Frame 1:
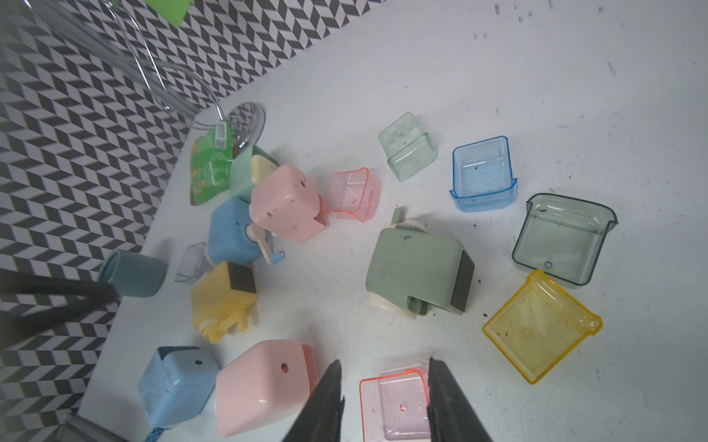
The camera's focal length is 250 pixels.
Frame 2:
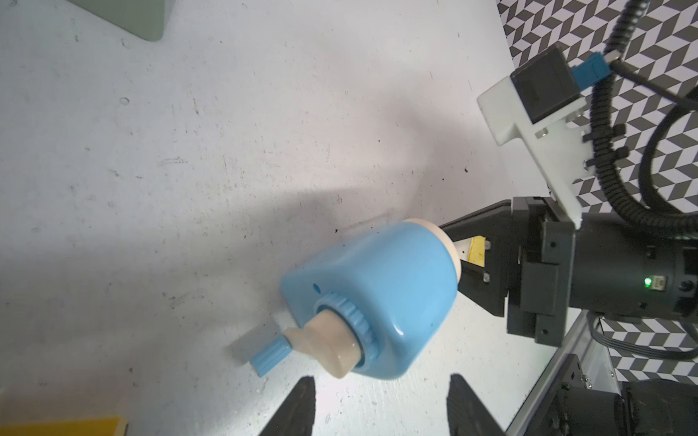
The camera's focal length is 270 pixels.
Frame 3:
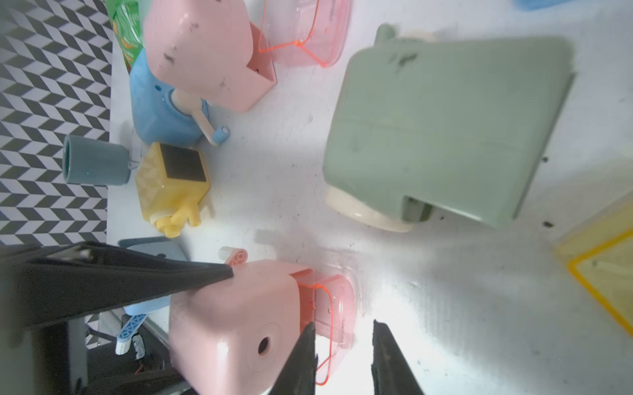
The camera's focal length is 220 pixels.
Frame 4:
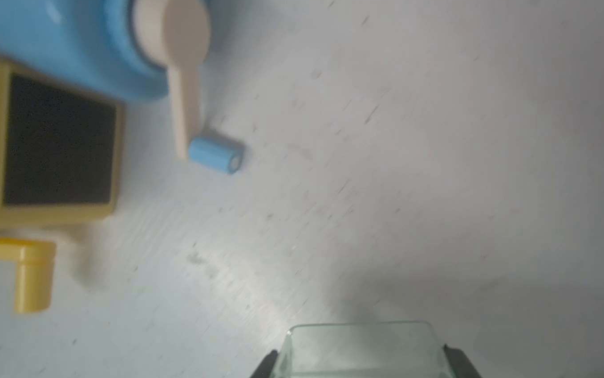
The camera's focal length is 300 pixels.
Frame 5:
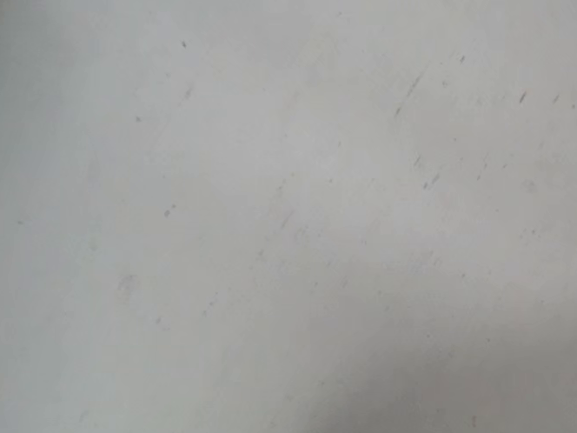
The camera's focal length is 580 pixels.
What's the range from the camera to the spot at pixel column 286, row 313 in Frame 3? The spot at pixel column 286, row 313 in Frame 3 sits about 126 millimetres away.
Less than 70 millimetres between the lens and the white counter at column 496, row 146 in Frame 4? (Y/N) N
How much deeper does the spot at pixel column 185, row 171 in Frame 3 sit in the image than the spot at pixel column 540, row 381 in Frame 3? I'd say 131 millimetres.
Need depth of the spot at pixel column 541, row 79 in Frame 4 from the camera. I'd estimate 118 millimetres.
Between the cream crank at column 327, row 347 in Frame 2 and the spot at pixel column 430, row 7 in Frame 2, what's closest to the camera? The cream crank at column 327, row 347 in Frame 2 is closest.
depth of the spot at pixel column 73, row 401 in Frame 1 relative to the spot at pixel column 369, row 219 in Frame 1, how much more 186 millimetres behind.
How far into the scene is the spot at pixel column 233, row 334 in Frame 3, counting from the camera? It's about 102 millimetres away.
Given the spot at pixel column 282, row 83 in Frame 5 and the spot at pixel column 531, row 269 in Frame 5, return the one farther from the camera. Farther: the spot at pixel column 282, row 83 in Frame 5
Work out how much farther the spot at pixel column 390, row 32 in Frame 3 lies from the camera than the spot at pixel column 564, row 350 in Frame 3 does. It's 42 millimetres deeper.
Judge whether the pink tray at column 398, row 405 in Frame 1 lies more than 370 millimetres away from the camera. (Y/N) N
